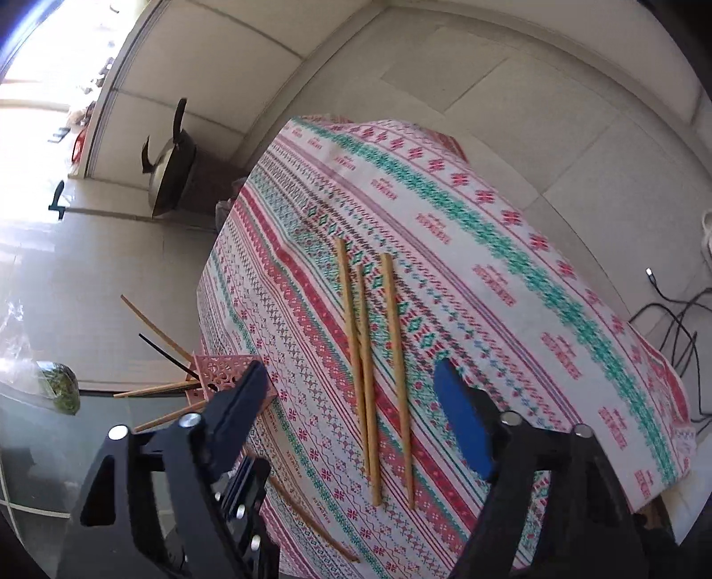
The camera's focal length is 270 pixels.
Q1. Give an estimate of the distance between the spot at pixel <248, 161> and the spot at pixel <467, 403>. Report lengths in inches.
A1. 49.9 inches

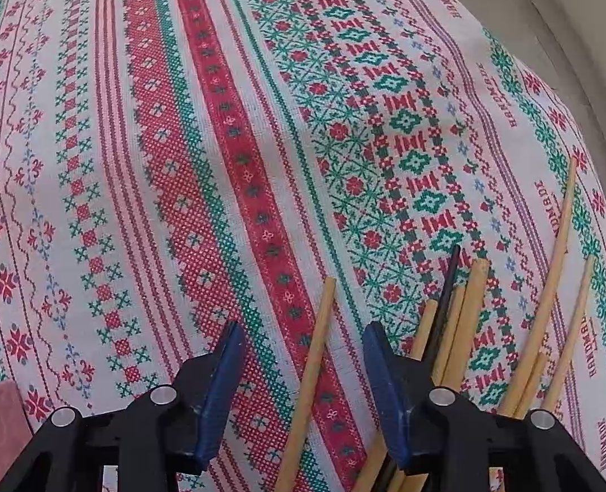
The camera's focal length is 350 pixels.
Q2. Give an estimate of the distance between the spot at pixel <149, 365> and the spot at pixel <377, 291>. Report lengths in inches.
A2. 3.6 inches

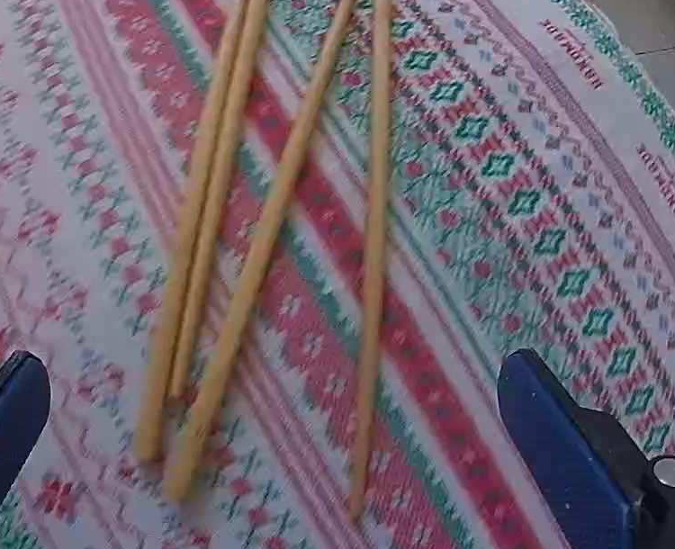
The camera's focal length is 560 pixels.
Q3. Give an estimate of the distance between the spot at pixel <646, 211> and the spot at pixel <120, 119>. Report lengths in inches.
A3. 8.5 inches

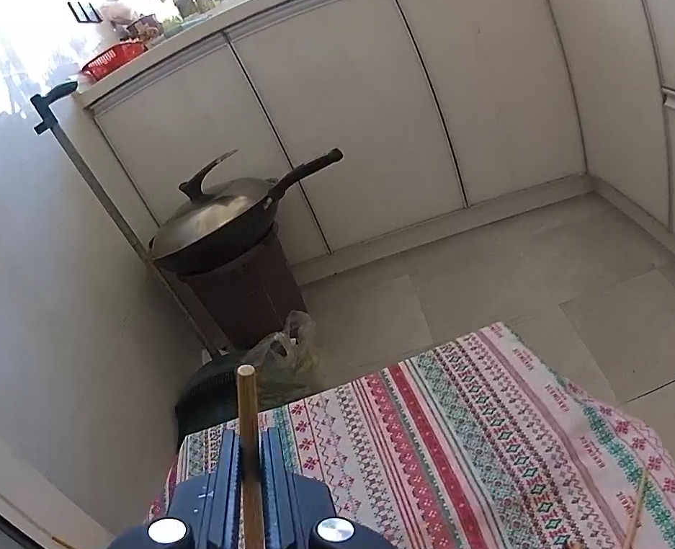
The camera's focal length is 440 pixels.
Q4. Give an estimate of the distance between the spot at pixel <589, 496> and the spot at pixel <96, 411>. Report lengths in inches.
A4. 29.3 inches

